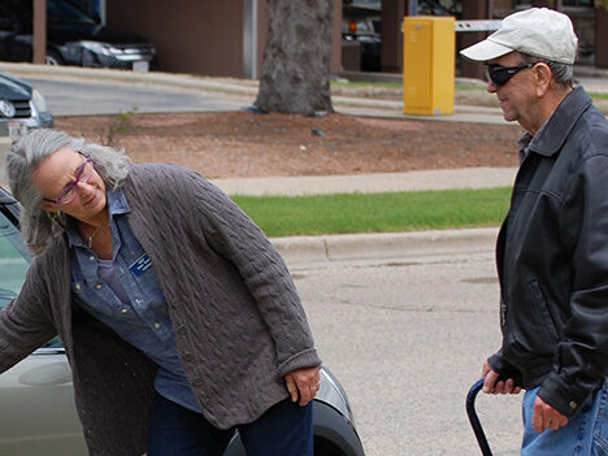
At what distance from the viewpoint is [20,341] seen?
3662mm

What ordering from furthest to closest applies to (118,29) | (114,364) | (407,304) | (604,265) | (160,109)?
(118,29) > (160,109) > (407,304) > (114,364) > (604,265)

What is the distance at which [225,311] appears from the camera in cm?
346

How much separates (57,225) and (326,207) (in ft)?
27.9

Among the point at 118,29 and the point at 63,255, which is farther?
the point at 118,29

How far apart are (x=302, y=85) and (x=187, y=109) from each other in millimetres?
3037

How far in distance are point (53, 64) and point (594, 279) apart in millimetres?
25205

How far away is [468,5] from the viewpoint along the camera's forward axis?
97.7 feet

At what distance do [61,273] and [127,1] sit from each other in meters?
27.2

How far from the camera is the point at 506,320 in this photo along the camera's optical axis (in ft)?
10.9

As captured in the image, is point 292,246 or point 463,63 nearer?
point 292,246

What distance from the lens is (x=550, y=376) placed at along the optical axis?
315cm

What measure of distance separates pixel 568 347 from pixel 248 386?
0.86m

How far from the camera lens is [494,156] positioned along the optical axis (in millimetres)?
16408

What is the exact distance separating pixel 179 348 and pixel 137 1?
27108mm

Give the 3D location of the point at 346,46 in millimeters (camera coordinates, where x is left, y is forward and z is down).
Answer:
(-1004, 31272, -4327)

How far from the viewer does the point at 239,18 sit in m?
27.6

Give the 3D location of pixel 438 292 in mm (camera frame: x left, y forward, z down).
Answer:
(-949, 9281, 459)

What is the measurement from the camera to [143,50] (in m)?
27.6

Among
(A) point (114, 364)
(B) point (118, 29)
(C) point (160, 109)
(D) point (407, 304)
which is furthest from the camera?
(B) point (118, 29)

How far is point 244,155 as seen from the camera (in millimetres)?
15353

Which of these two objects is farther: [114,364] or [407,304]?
[407,304]

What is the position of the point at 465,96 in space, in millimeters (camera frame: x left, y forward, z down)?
(-2950, 23972, -2393)
